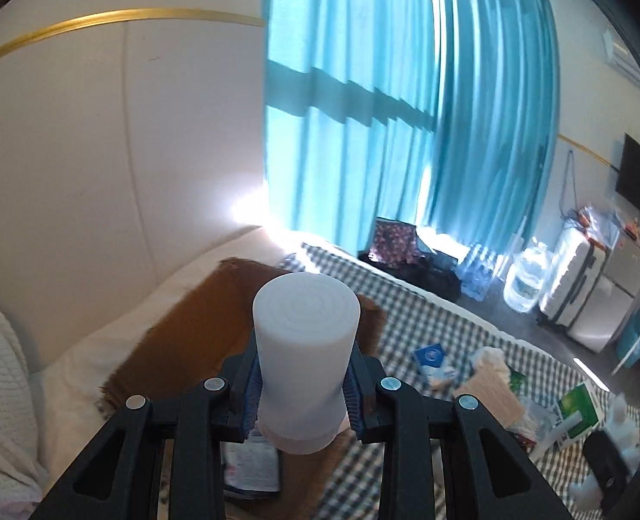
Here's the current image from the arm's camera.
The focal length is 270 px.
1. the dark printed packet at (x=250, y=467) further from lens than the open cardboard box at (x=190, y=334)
No.
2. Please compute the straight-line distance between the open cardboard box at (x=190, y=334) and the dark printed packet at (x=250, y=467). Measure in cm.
Approximately 17.4 cm.
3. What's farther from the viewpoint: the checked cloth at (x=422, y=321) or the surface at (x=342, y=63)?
The surface at (x=342, y=63).
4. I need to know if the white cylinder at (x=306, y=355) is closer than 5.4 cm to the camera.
No.
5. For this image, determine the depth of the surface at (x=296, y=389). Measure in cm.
Approximately 8.2 cm.
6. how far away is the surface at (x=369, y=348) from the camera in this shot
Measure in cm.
Approximately 30.7 cm.
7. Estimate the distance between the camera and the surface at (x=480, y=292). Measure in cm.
Approximately 142.7 cm.
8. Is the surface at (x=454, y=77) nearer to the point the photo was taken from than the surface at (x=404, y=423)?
No.
